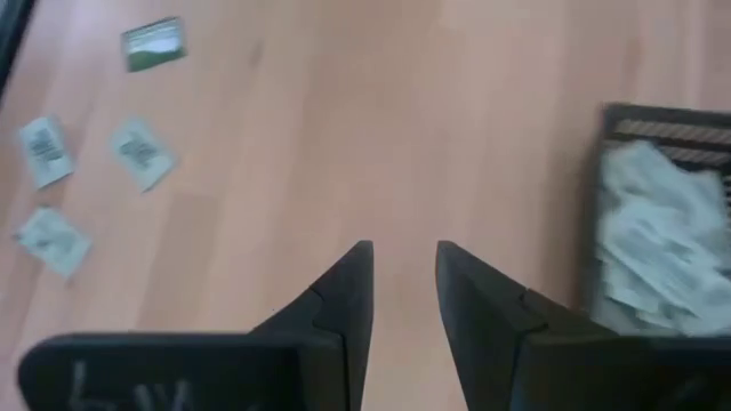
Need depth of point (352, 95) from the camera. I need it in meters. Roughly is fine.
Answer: 0.29 m
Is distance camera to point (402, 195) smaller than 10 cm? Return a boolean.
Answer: false
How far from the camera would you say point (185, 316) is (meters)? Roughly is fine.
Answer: 0.27 m
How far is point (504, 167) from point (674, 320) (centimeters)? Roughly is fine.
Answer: 13 cm
